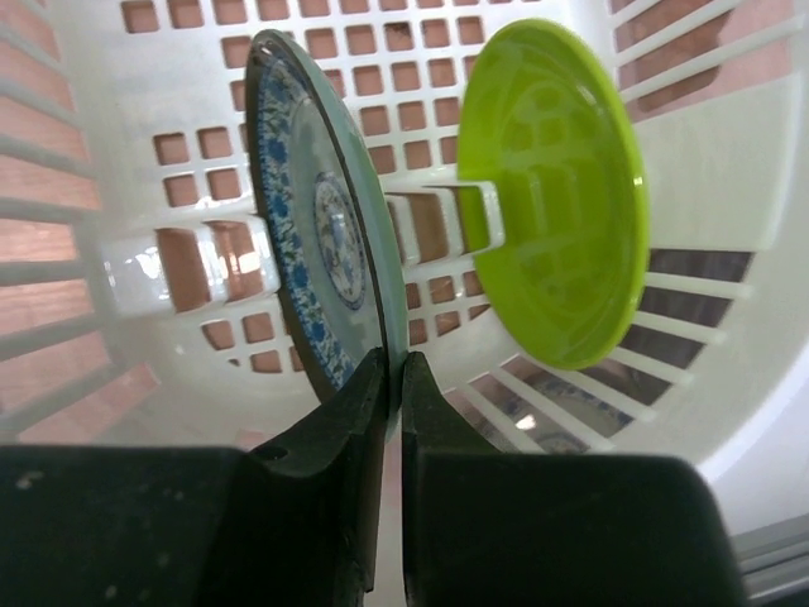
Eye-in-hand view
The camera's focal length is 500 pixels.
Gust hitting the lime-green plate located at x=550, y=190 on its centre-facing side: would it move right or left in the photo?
right

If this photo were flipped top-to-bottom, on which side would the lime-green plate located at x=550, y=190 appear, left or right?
right

